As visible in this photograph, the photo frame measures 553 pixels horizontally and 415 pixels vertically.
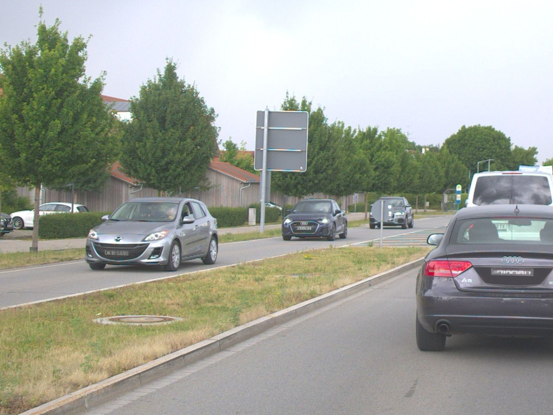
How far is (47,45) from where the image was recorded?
37299 mm

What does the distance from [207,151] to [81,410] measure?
132 feet

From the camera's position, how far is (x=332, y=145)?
234ft

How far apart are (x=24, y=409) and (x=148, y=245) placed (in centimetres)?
1613

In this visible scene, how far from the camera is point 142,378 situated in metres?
9.63

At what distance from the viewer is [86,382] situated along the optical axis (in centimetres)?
930

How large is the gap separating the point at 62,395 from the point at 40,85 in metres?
28.8

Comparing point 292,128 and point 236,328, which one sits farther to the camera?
point 292,128

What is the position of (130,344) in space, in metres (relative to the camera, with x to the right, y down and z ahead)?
(-1.36, 1.26, 11.64)

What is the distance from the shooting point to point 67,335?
12.6 metres

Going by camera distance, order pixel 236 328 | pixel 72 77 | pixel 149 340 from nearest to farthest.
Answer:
pixel 149 340, pixel 236 328, pixel 72 77

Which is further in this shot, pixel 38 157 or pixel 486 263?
pixel 38 157

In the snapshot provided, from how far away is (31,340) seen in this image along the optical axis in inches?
481

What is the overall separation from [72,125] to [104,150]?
122 cm

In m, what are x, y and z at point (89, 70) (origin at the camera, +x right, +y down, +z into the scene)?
(-5.51, -4.00, 36.86)

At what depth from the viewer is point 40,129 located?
36.3 m

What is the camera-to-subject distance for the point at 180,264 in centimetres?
2467

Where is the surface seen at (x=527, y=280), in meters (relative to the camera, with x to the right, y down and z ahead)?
(2.14, 0.62, 10.74)

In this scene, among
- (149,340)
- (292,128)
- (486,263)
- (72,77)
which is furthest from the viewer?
(292,128)

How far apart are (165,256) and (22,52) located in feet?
50.6

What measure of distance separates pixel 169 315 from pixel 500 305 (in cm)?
549

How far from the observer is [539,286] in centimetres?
1076
